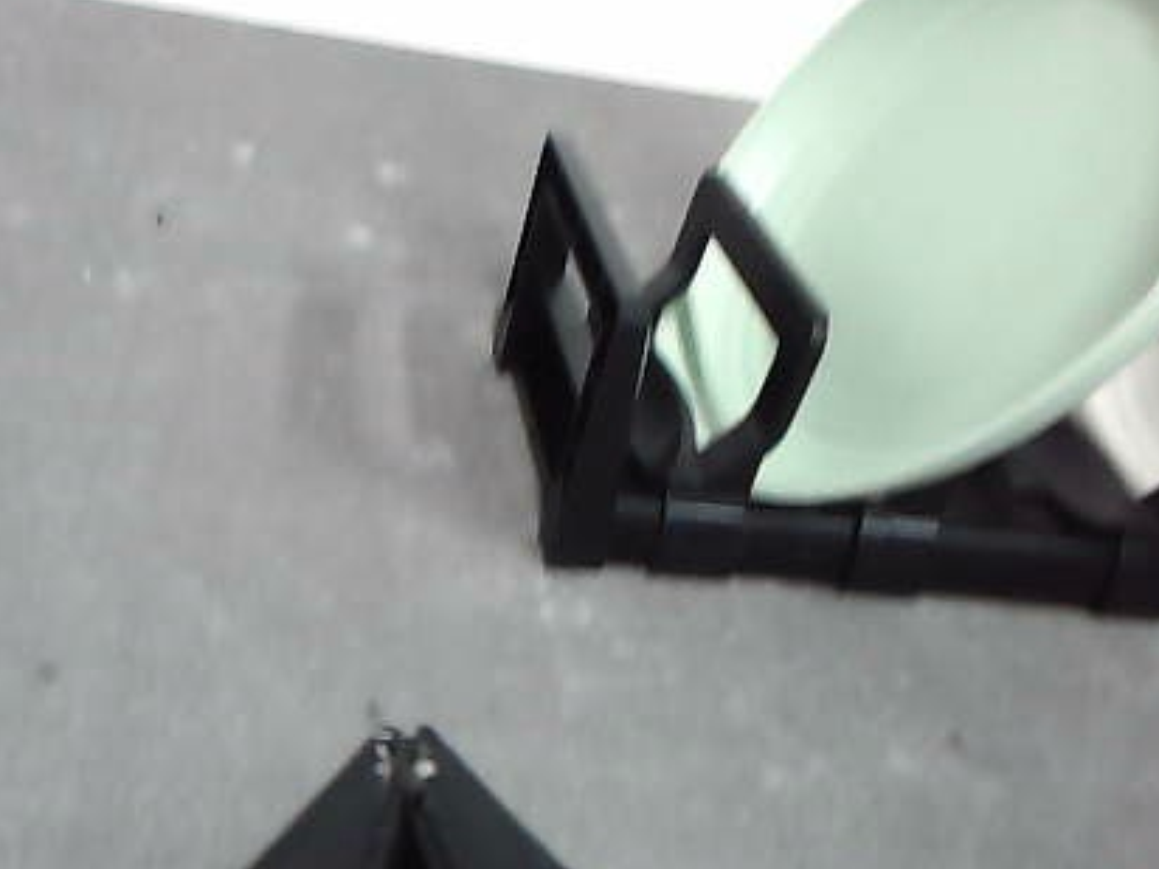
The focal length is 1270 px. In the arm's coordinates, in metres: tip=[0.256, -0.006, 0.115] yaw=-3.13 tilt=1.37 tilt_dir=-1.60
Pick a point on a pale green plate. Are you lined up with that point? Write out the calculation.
Pale green plate: at (1011, 167)
Spot straight below the gripper: below the picture
Gap right in the picture ≈ 0.171 m
Gap up in the picture ≈ 0.256 m
Picture right, in the arm's axes = (cos(yaw), sin(yaw)) = (cos(-3.13), sin(-3.13)) = (-1.000, -0.012)
Picture up, in the arm's axes = (-sin(yaw), cos(yaw)) = (0.012, -1.000)
Move = gap right * picture right + gap up * picture up = 0.171 * (-1.000, -0.012) + 0.256 * (0.012, -1.000) = (-0.168, -0.258) m
New position = tip + move = (0.256, -0.006) + (-0.168, -0.258) = (0.088, -0.264) m
Length of the move = sqrt((-0.168)^2 + (-0.258)^2) = 0.308 m
Lined up (within 0.02 m)? 0.308 >= 0.02, so no
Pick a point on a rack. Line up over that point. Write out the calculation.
Rack: at (1036, 524)
Spot straight below the gripper: below the picture
Gap right in the picture ≈ 0.206 m
Gap up in the picture ≈ 0.223 m
Picture right, in the arm's axes = (cos(yaw), sin(yaw)) = (cos(-3.13), sin(-3.13)) = (-1.000, -0.012)
Picture up, in the arm's axes = (-sin(yaw), cos(yaw)) = (0.012, -1.000)
Move = gap right * picture right + gap up * picture up = 0.206 * (-1.000, -0.012) + 0.223 * (0.012, -1.000) = (-0.203, -0.225) m
New position = tip + move = (0.256, -0.006) + (-0.203, -0.225) = (0.053, -0.231) m
Length of the move = sqrt((-0.203)^2 + (-0.225)^2) = 0.303 m
Lined up already (within 0.02 m)? 0.303 >= 0.02, so no
